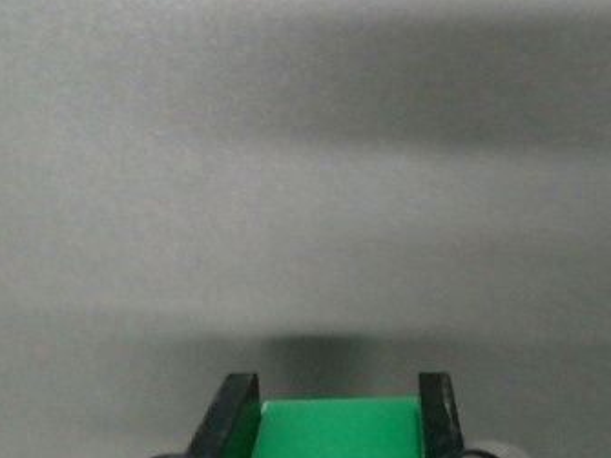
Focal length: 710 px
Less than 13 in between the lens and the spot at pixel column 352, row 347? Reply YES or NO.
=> YES
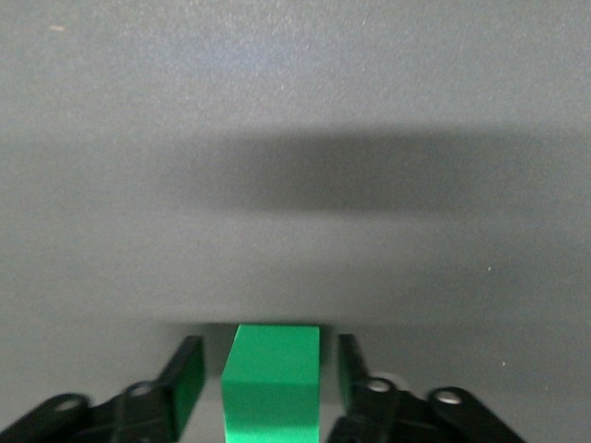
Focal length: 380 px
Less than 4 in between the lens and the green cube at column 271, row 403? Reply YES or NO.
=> NO
